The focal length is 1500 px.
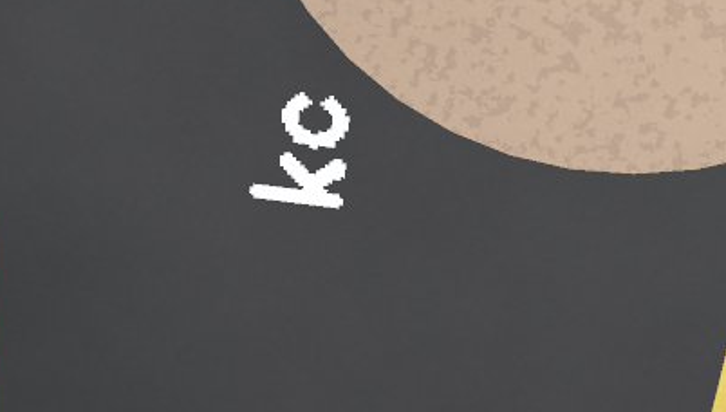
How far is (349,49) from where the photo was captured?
172mm

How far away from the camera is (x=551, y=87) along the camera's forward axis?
0.563 ft

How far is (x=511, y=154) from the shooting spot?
0.580 feet

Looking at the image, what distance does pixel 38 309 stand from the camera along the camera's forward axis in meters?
0.20

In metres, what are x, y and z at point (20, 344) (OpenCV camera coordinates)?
(-0.046, 0.019, 0.207)

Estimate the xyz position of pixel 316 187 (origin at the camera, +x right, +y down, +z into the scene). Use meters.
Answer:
(-0.006, -0.002, 0.188)

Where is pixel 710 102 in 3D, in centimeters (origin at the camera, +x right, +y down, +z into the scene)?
(4.0, -1.2, 17.0)

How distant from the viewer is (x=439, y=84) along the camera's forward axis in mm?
173

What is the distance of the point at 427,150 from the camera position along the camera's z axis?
18.3 cm

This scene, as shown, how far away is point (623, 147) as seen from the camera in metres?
0.17

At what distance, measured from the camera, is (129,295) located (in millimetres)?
200

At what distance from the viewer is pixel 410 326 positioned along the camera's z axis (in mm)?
197
